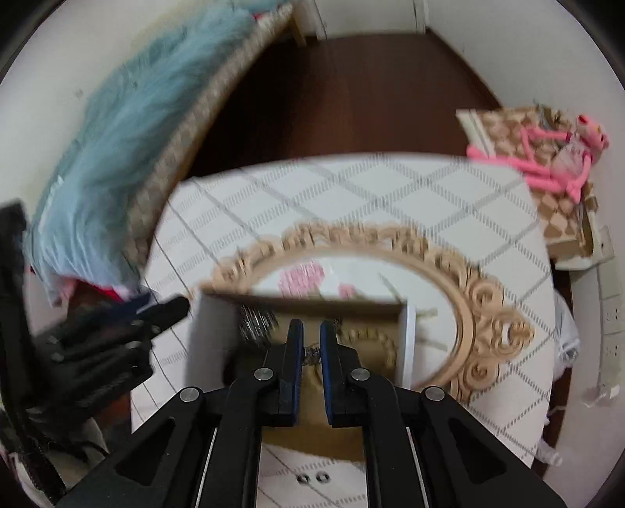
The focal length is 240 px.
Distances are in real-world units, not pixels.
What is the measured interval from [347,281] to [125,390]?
0.207 m

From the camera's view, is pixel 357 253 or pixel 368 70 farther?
pixel 368 70

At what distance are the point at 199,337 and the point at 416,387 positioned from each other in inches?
7.95

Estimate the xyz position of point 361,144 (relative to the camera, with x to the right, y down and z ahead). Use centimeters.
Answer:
(20.0, -47.3, 84.4)

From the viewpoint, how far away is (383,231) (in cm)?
24.2

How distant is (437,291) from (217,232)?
0.275 metres

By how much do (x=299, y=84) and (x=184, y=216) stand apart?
126.0cm

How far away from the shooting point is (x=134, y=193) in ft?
1.279

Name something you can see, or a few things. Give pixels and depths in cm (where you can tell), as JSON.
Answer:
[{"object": "silver chain", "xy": [311, 356]}, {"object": "open cardboard box", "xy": [211, 336], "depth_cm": 20.7}, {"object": "gold bead bracelet", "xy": [375, 338]}]

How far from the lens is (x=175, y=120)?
0.445m

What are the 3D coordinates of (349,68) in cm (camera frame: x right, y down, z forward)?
(23.1, -118.1, 106.9)

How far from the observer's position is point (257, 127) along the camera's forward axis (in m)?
1.048

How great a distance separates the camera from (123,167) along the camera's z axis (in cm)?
34.3

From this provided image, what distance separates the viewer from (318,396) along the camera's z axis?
19.7 cm

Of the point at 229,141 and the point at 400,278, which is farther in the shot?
the point at 229,141

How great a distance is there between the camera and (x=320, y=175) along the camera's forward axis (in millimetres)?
287

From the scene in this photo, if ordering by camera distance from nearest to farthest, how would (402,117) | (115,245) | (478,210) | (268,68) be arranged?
(478,210), (115,245), (402,117), (268,68)

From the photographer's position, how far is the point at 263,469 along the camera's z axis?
192 millimetres
